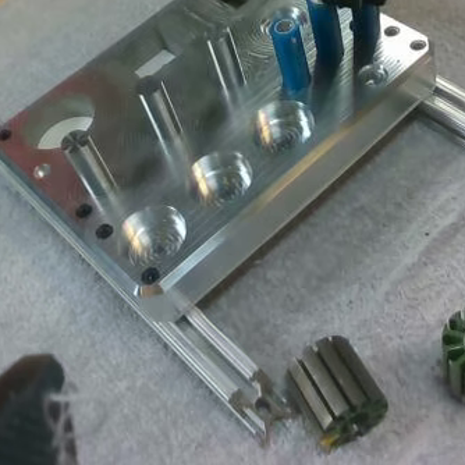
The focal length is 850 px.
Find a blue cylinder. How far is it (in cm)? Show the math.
Pixel: (286, 25)
Edge pixels: (282, 14), (296, 91)
Apparent size = √((296 - 282)² + (91 - 14)²) = 78 px
True size ≈ 5.0 cm
Distance = focal length × true size / apparent size = 850 × 5.0 / 78 = 54.5 cm
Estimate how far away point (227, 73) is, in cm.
53.6
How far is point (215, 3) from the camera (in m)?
0.60
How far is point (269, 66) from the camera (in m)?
0.55
